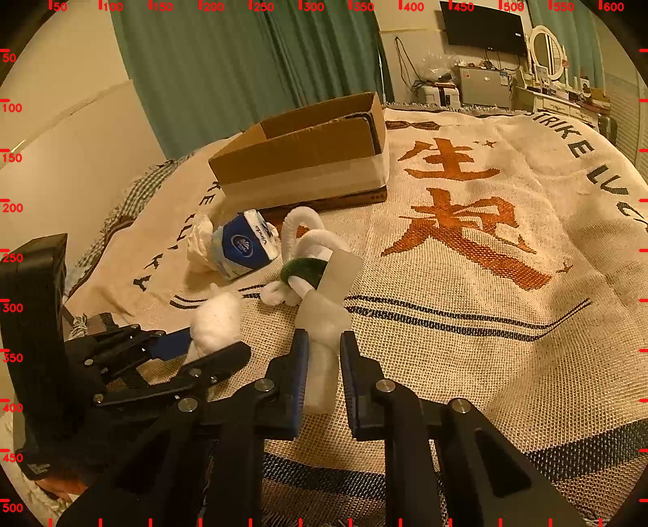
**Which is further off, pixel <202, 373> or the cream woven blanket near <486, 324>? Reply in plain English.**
Between pixel <202, 373> and the cream woven blanket near <486, 324>, the more distant from the lens is the cream woven blanket near <486, 324>.

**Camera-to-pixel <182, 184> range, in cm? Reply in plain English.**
From the lens, pixel <182, 184> is about 50.0 centimetres away.

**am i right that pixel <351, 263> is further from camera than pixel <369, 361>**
Yes.

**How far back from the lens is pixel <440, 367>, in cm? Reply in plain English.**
From the look of it, pixel <440, 367> is 14.3 centimetres from the camera.

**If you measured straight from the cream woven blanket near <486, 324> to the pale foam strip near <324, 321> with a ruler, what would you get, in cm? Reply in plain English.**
The cream woven blanket near <486, 324> and the pale foam strip near <324, 321> sit about 12.1 centimetres from each other.

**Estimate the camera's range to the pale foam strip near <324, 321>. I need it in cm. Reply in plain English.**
The estimated depth of the pale foam strip near <324, 321> from the camera is 13.0 centimetres.

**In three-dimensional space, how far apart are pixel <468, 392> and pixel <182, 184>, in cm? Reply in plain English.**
A straight line from pixel <468, 392> to pixel <182, 184> would be 63.5 centimetres long.

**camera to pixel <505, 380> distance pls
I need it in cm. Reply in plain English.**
The distance between the lens and pixel <505, 380> is 12.6 centimetres.

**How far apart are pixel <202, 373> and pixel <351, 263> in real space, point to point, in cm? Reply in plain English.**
The distance of pixel <202, 373> from pixel <351, 263> is about 10.5 centimetres.

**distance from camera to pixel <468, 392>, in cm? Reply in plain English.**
Pixel <468, 392> has a depth from the camera of 13.1 centimetres.

